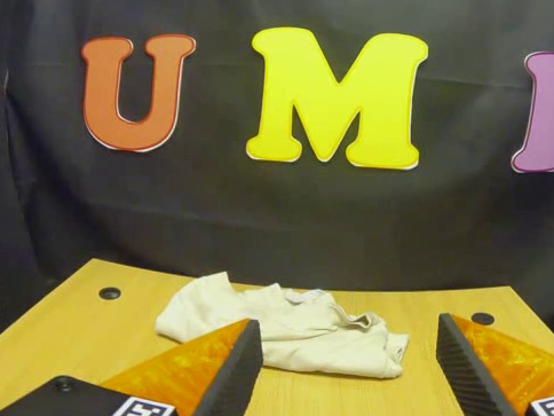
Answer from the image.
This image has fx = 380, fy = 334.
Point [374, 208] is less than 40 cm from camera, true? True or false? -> False
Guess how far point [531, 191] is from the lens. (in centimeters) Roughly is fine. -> I'd estimate 76 cm.
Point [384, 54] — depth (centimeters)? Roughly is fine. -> I'd say 72 cm.
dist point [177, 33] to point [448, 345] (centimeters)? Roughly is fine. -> roughly 89 cm
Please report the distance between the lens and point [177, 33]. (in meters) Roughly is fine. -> Its depth is about 0.78 m.
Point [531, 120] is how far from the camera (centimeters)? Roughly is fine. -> Approximately 70 cm.
